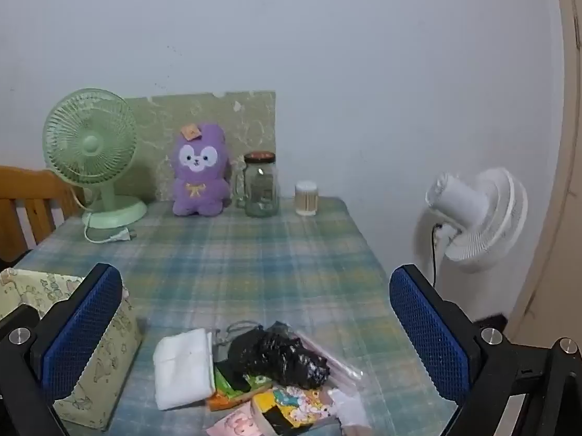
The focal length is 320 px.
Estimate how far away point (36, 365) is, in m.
0.053
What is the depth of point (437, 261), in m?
0.743
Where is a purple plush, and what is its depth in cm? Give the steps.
Location: (199, 161)
Edge pixels: (200, 124), (201, 214)
Apparent size = √((201 − 200)² + (214 − 124)²) = 90 px
Actual size ≈ 22.1 cm
Depth = focal length × actual size / apparent size = 320 × 22.1 / 90 = 78.6 cm
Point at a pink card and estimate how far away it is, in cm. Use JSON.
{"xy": [237, 431], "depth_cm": 23.3}
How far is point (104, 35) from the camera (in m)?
0.725
